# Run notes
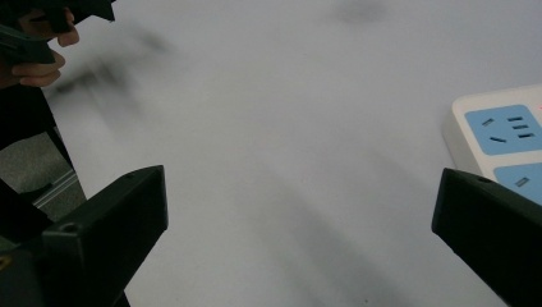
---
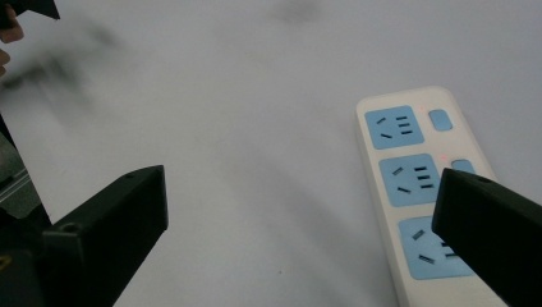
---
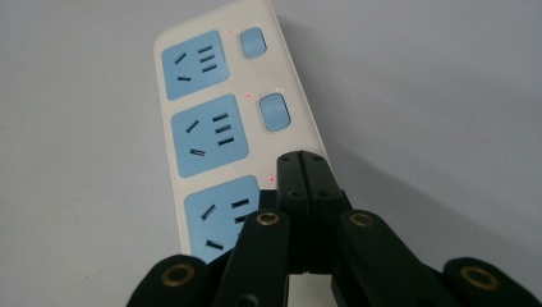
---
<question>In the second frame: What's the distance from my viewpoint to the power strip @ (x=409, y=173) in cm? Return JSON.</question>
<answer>{"answer_cm": 18.2}</answer>
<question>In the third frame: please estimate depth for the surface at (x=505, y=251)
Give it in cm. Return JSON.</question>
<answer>{"answer_cm": 11.6}</answer>
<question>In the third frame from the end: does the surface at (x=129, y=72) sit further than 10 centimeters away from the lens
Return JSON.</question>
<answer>{"answer": true}</answer>
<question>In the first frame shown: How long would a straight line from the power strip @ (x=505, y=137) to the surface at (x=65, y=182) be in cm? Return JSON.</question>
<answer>{"answer_cm": 154.1}</answer>
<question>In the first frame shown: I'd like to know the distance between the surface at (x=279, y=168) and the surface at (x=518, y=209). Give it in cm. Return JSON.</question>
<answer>{"answer_cm": 16.8}</answer>
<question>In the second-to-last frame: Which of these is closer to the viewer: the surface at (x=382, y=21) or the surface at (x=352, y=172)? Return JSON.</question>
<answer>{"answer": "surface at (x=352, y=172)"}</answer>
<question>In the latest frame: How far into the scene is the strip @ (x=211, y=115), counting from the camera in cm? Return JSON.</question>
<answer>{"answer_cm": 13.1}</answer>
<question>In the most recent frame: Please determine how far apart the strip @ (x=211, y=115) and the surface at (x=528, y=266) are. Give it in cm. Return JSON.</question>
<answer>{"answer_cm": 14.9}</answer>
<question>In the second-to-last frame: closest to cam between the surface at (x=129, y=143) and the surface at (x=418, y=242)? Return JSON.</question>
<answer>{"answer": "surface at (x=418, y=242)"}</answer>
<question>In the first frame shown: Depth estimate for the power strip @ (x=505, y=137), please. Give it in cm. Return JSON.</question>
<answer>{"answer_cm": 16.2}</answer>
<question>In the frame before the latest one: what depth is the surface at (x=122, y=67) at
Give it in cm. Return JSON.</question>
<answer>{"answer_cm": 34.9}</answer>
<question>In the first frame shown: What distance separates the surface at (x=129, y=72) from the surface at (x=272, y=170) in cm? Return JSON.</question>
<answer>{"answer_cm": 26.5}</answer>
